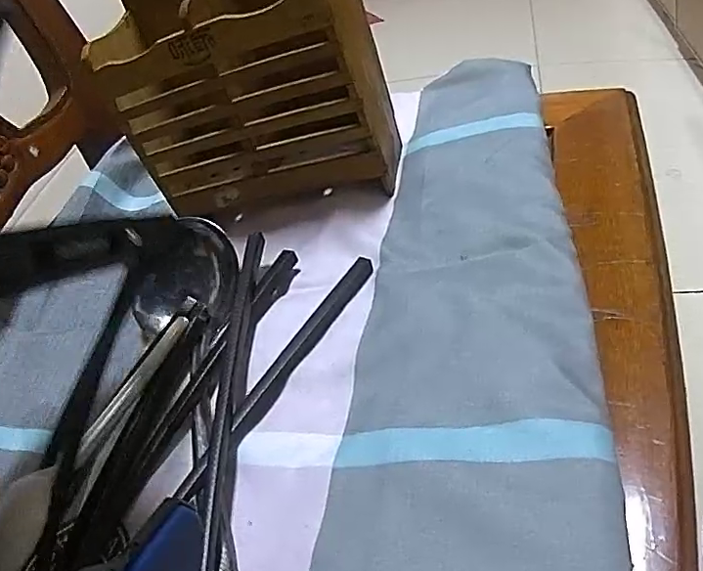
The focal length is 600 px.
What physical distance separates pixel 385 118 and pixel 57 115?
257mm

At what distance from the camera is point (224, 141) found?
1.058ft

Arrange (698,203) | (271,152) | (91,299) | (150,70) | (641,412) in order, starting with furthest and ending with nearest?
(698,203) → (91,299) → (271,152) → (150,70) → (641,412)

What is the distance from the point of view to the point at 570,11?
1.565m

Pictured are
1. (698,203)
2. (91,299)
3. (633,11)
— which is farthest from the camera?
(633,11)

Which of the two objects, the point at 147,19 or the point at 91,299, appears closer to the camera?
the point at 147,19

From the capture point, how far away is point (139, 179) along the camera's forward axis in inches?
18.00

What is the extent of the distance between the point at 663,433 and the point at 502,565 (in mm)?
78

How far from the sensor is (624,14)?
1477mm

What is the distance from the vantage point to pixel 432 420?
0.210 meters

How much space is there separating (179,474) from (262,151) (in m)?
0.176

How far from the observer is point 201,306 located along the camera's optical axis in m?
0.299

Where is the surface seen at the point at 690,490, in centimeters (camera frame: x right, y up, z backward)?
(11.6, -7.1, -17.6)

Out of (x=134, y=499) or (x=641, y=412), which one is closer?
(x=641, y=412)

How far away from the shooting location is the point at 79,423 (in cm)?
27.6

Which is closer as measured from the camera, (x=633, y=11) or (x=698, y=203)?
(x=698, y=203)

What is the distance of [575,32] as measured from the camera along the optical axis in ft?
4.730

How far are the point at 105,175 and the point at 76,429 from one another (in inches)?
9.14

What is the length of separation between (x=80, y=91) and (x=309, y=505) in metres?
0.380

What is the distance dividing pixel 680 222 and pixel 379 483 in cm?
82.8

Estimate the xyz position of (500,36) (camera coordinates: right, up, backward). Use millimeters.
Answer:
(382, 689, -1520)

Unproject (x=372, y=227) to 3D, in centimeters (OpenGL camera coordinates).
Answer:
(1.0, 3.0, -31.5)

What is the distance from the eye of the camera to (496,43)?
4.906 feet
